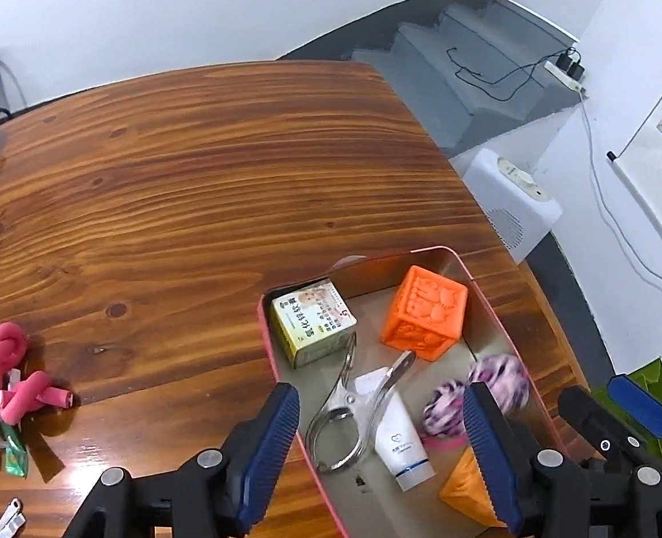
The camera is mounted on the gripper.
- Check which of the spot at pixel (322, 66) and the spot at pixel (432, 348) is farther from the camera.
- The spot at pixel (322, 66)
- The spot at pixel (538, 197): less than 1.4 metres from camera?
- Yes
- which is deeper the spot at pixel (288, 35) or the spot at pixel (93, 347)
- The spot at pixel (288, 35)
- Estimate the distance from the camera to the spot at pixel (271, 59). (in metres) Roughly is fine.
- About 1.60 metres
- Does the spot at pixel (599, 145) sit beyond the 2 metres mark from the camera?
- No
- How far would I have to move to get from the spot at pixel (93, 347) to the spot at pixel (599, 145) in a straight line (metres)? Roughly is fine.
- About 1.42 metres
